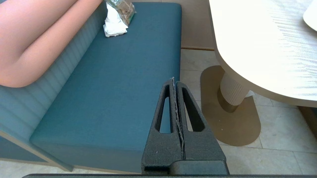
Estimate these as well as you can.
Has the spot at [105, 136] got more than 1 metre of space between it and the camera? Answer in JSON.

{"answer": false}

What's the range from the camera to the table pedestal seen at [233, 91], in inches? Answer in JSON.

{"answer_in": 37.5}

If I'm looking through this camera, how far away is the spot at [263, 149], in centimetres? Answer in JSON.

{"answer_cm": 96.3}

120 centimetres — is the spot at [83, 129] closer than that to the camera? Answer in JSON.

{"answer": true}

